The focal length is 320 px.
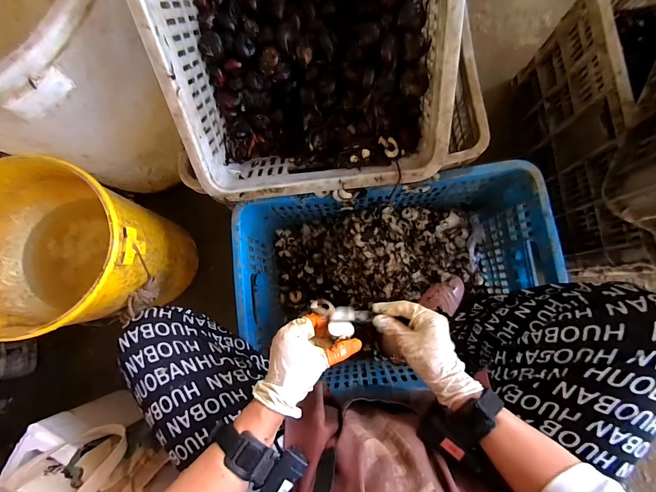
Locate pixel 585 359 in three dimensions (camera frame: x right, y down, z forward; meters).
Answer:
(0.281, 0.124, 0.353)

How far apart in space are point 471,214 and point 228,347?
56.0 centimetres

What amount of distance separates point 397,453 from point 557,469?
158mm

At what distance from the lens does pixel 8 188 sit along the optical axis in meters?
0.598

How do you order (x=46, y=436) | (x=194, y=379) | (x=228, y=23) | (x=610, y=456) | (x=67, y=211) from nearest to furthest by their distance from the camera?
(x=610, y=456) → (x=194, y=379) → (x=228, y=23) → (x=46, y=436) → (x=67, y=211)

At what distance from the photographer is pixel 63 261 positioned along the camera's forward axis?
2.414 ft

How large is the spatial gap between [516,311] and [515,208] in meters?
0.223

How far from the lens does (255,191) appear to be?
485mm

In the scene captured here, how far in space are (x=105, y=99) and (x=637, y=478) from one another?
122.4 centimetres

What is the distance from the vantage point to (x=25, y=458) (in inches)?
22.07

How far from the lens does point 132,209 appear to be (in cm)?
59.9

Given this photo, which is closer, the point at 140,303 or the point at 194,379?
the point at 194,379

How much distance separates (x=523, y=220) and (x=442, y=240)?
18.5 cm

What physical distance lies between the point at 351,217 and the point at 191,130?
329mm

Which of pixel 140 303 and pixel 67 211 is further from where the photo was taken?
pixel 67 211

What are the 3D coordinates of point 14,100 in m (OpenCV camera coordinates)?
(-0.371, -0.172, 0.383)

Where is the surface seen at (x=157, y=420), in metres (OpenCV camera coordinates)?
(-0.222, 0.227, 0.420)

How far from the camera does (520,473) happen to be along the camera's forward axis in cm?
32.7

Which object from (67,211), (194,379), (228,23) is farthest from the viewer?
(67,211)

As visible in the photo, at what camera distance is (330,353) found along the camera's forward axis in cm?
38.3

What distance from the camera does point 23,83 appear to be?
38.3 centimetres

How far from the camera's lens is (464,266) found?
2.425ft

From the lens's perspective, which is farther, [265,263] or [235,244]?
[265,263]
